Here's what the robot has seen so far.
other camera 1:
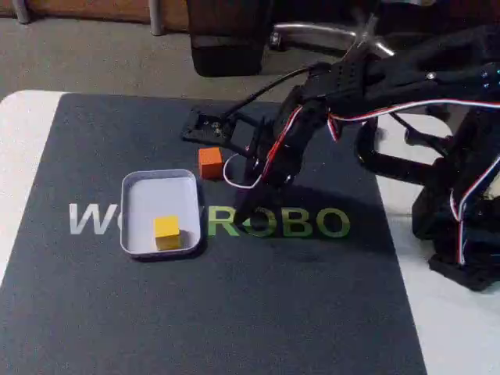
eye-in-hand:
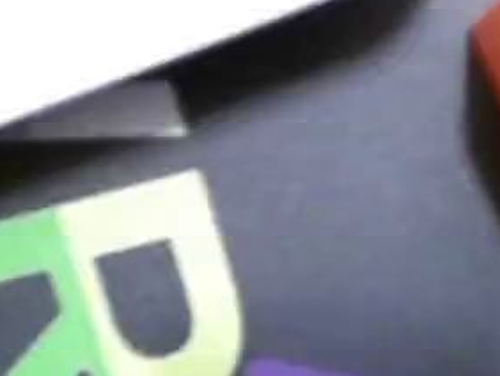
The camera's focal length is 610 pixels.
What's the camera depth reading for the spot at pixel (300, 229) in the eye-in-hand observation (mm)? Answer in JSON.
{"estimate_mm": 108}
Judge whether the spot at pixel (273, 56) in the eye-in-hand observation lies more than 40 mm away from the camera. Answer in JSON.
{"estimate": true}
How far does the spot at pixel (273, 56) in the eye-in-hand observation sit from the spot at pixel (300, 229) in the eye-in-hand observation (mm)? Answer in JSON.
{"estimate_mm": 30}
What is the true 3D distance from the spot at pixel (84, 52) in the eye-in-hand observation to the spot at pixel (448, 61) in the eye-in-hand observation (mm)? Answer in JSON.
{"estimate_mm": 60}
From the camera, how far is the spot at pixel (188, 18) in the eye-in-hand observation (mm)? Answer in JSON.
{"estimate_mm": 104}
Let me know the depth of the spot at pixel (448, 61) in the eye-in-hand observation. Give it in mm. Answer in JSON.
{"estimate_mm": 100}
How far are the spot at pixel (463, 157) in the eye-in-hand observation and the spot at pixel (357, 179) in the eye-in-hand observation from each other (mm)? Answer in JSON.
{"estimate_mm": 19}
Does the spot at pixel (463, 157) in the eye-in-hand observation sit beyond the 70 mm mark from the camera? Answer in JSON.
{"estimate": true}
